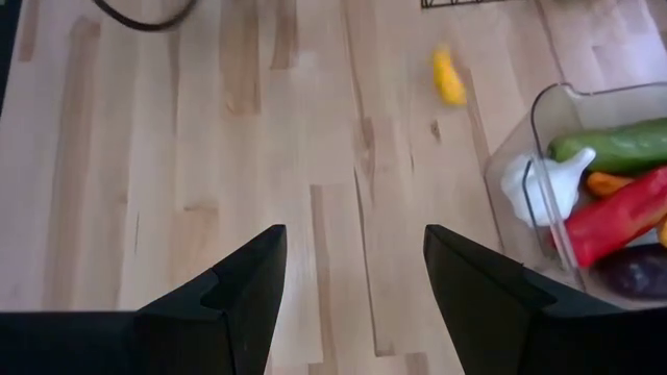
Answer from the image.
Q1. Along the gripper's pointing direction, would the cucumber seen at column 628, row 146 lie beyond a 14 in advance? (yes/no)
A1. No

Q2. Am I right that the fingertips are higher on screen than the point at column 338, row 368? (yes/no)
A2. Yes

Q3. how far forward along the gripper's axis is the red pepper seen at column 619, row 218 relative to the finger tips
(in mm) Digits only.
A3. 139

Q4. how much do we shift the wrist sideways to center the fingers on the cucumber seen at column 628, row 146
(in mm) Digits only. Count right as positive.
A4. 236

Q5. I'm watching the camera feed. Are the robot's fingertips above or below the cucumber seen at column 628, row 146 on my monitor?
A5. Below

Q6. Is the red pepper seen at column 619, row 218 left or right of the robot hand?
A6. right

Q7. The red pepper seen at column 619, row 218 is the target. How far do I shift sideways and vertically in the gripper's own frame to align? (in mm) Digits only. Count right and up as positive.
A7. (212, -61)

